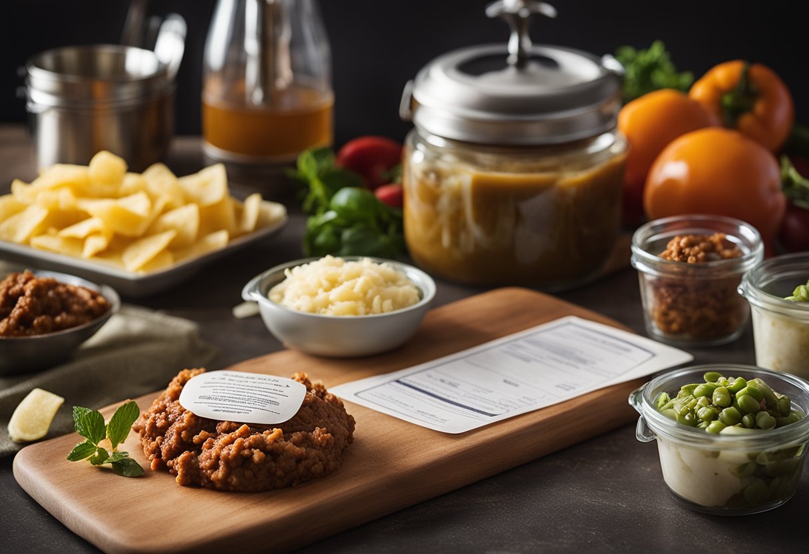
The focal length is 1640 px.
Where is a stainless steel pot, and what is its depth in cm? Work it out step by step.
Position in the image: (103, 102)
Edge pixels: (28, 118), (174, 86)
Size in the image = √((174 − 28)² + (118 − 86)²) = 149 px
Physical size ≈ 11.4 cm
Distance = focal length × physical size / size in the image = 1640 × 11.4 / 149 = 125.5 cm
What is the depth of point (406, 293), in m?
0.97
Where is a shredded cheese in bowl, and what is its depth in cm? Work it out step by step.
Position in the image: (345, 288)
Edge pixels: (273, 287), (416, 288)
Size in the image = √((416 − 273)² + (288 − 287)²) = 143 px
Physical size ≈ 8.5 cm
Distance = focal length × physical size / size in the image = 1640 × 8.5 / 143 = 97.5 cm
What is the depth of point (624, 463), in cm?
87.3
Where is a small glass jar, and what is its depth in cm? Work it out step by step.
Position in the image: (512, 208)
Edge pixels: (405, 208), (619, 208)
Size in the image = 619 − 405 = 214 px
Physical size ≈ 13.9 cm
Distance = focal length × physical size / size in the image = 1640 × 13.9 / 214 = 106.5 cm
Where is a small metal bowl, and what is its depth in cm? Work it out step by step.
Position in the image: (340, 325)
Edge pixels: (242, 296), (422, 319)
Size in the image = √((422 − 242)² + (319 − 296)²) = 181 px
Physical size ≈ 10.6 cm
Distance = focal length × physical size / size in the image = 1640 × 10.6 / 181 = 96.0 cm
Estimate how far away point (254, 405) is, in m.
0.83
